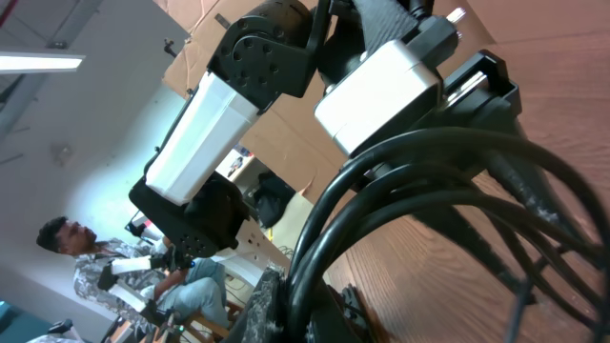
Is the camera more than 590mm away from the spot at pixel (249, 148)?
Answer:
Yes.
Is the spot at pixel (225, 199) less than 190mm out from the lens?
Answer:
No.
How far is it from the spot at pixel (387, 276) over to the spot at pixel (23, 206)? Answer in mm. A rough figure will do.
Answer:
4570
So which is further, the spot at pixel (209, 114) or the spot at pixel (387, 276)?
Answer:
spot at pixel (387, 276)
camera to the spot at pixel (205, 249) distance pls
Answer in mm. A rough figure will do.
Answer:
384
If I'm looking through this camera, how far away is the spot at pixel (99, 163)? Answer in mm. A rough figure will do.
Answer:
3623
